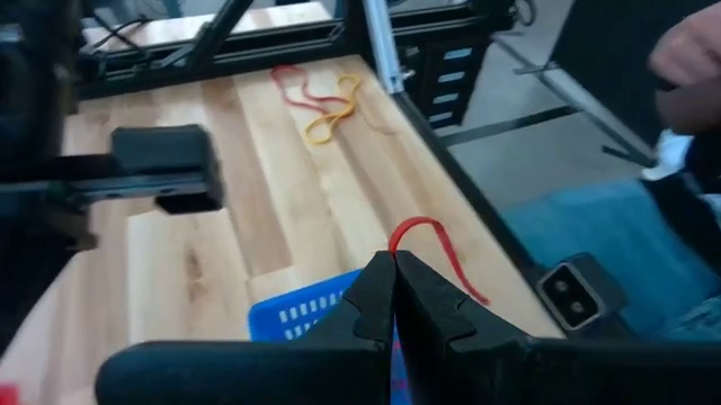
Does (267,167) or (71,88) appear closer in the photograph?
(71,88)

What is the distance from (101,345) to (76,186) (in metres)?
0.187

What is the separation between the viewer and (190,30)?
20.84 inches

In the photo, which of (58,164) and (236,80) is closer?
(58,164)

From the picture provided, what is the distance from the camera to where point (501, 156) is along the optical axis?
1652mm

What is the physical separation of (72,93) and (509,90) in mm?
2119

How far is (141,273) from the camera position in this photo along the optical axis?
0.303 m

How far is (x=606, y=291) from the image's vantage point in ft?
0.839

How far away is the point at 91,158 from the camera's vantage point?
13.4 cm

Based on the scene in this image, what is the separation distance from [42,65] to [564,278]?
13.07 inches

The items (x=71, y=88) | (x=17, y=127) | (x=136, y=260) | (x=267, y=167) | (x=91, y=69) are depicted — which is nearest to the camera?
(x=17, y=127)

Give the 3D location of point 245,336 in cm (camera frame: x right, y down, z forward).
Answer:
(-9.0, 10.0, 27.6)

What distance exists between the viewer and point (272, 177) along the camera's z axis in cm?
37.7

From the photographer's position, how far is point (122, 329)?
274mm

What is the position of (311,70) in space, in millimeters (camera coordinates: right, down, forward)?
(-71, -187, 502)

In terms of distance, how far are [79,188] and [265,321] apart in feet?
0.437

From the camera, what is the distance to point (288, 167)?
38.8 cm
